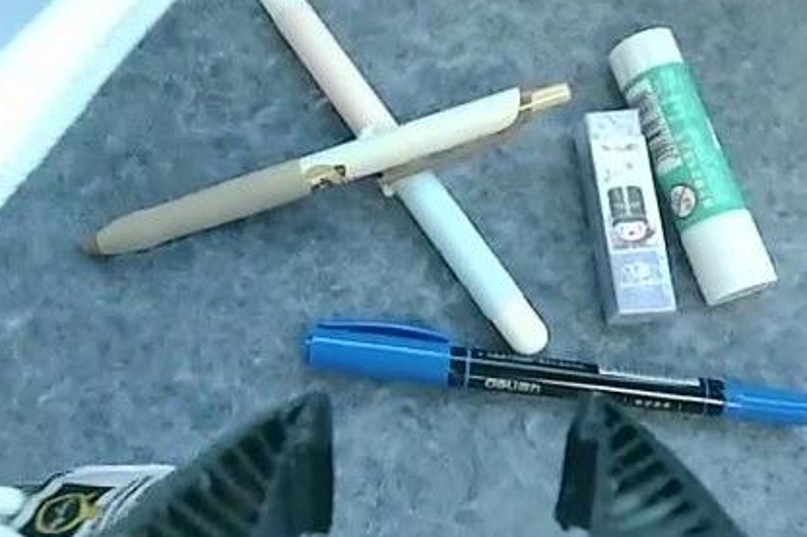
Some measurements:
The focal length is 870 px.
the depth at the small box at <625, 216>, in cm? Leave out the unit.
24.4
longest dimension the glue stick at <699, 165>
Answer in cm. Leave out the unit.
8.3
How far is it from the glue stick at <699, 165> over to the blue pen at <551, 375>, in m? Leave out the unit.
0.072
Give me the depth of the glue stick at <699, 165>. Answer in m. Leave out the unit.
0.246
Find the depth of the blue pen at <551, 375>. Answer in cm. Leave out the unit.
23.7
